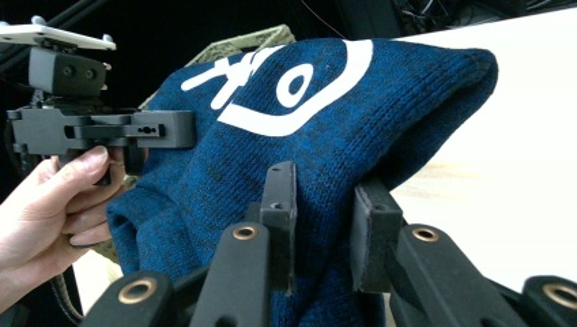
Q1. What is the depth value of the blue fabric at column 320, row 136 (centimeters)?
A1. roughly 8.6 cm

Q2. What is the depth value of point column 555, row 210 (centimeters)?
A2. roughly 20.3 cm

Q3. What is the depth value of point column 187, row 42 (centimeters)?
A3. roughly 118.4 cm

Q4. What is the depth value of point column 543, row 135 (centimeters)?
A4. roughly 24.4 cm

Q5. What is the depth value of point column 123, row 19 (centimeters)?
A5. roughly 102.4 cm

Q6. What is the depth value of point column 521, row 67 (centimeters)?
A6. roughly 30.6 cm

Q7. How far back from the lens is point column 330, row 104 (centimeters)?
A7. roughly 9.2 cm

